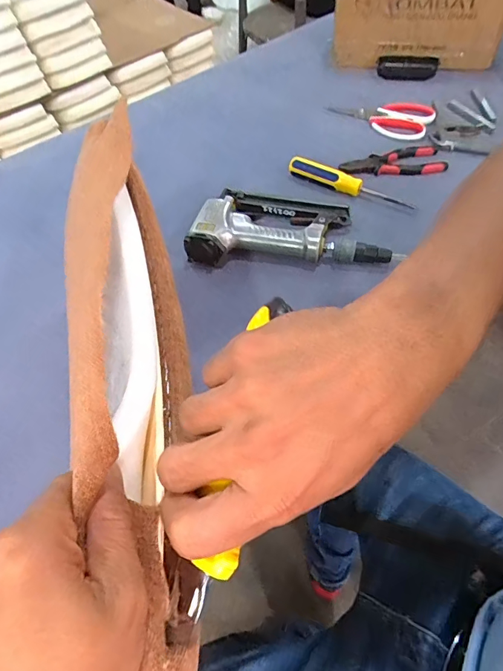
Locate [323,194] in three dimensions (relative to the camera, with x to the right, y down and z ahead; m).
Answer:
(0.107, -0.210, 0.626)

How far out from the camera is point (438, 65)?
2.577 feet

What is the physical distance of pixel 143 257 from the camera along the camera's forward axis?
30.1cm

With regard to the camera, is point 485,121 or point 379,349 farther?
point 485,121

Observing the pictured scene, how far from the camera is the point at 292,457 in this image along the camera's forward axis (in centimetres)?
16.8

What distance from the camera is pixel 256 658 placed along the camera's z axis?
0.524 m

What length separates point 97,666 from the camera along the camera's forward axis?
145 mm

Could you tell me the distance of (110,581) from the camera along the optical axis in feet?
0.545

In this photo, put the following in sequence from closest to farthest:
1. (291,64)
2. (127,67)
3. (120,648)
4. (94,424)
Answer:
(120,648), (94,424), (291,64), (127,67)

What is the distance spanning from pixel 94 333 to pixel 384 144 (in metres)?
0.660

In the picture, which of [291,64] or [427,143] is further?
[291,64]

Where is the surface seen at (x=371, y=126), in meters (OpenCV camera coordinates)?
(0.202, -0.352, 0.706)

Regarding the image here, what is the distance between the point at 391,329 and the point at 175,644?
163 mm

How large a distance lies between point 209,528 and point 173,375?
0.108 m

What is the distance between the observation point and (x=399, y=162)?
0.635 meters

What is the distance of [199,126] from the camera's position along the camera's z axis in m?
0.811

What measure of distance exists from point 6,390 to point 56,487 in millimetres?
336

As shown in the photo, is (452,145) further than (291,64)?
No

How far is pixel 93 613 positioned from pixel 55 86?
163.1cm

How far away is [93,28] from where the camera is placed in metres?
1.314

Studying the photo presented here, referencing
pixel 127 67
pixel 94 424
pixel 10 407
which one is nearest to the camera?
pixel 94 424

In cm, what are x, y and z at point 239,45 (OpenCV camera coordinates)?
(-6.0, -148.4, 214.4)

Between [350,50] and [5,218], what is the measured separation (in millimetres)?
716
